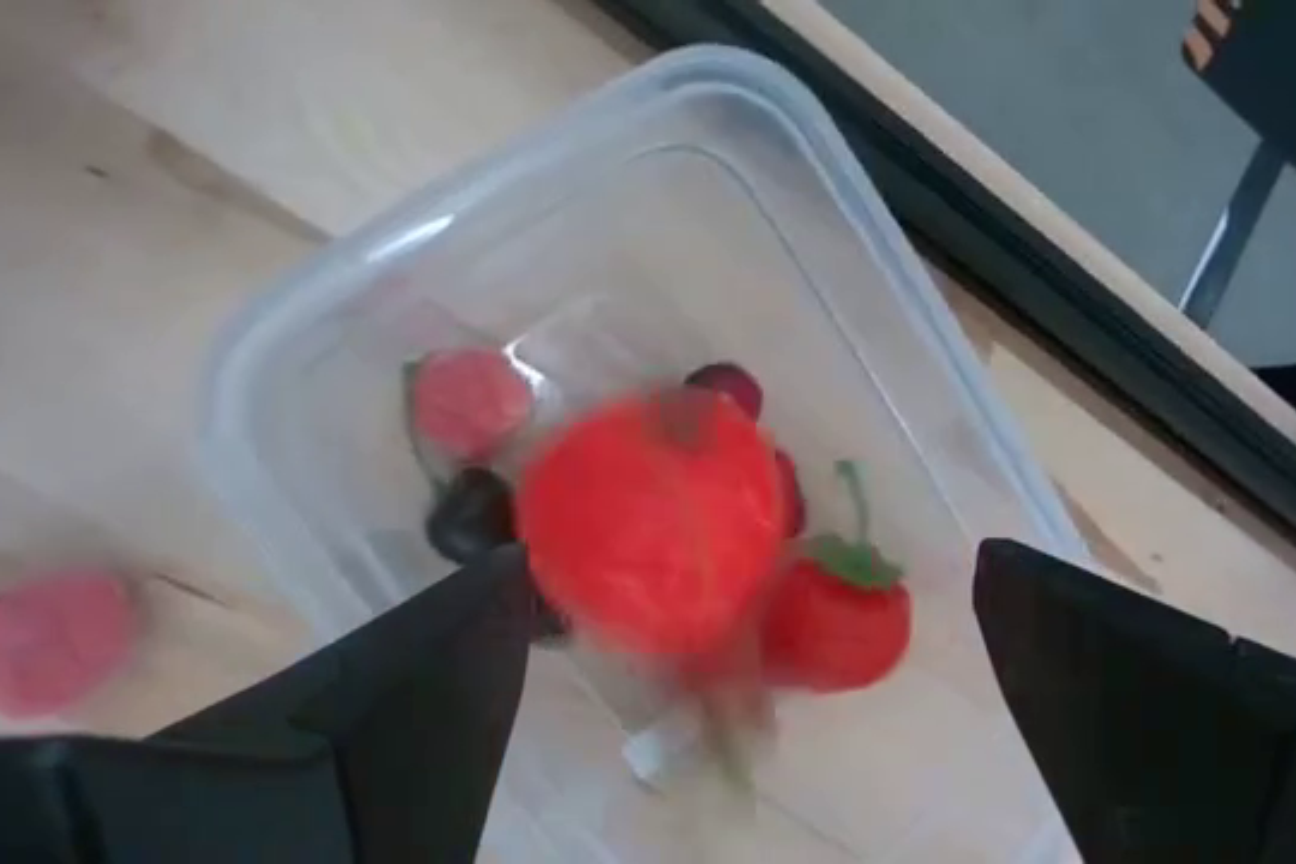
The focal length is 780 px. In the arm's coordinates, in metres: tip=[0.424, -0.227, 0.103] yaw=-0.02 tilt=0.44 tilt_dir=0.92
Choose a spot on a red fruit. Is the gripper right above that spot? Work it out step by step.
Red fruit: pixel (651, 529)
Where the gripper would land: (666, 524)
Gap right in the picture ≈ -0.003 m
Gap up in the picture ≈ -0.001 m
Picture right, in the arm's axes = (cos(yaw), sin(yaw)) = (cos(-0.02), sin(-0.02)) = (1.000, -0.020)
Picture up, in the arm's axes = (-sin(yaw), cos(yaw)) = (0.020, 1.000)
Move = gap right × picture right + gap up × picture up = -0.003 × (1.000, -0.020) + (-0.001) × (0.020, 1.000) = (-0.003, -0.001) m
Target = tip + move = (0.424, -0.227) + (-0.003, -0.001) = (0.421, -0.228) m
Distance to move = √((-0.003)² + (-0.001)²) = 0.003 m
Lined up (within 0.02 m)? 0.003 < 0.02, so yes
